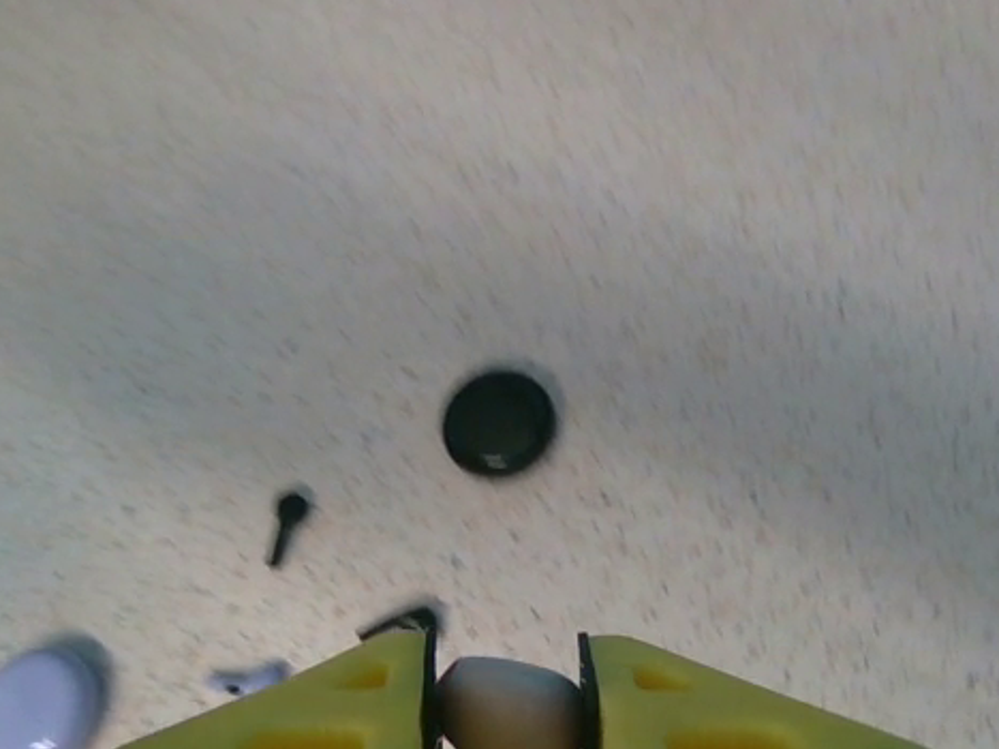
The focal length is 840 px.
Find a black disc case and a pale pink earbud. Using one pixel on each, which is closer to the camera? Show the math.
Black disc case: at (499, 422), depth ≈ 34.9 cm
Pale pink earbud: at (508, 728), depth ≈ 8.3 cm
Comparison: 8.3 < 34.9
Answer: pale pink earbud
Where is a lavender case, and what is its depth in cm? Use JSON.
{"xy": [37, 707], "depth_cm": 32.9}
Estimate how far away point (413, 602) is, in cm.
34.0
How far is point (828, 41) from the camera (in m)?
0.435
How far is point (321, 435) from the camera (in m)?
0.381
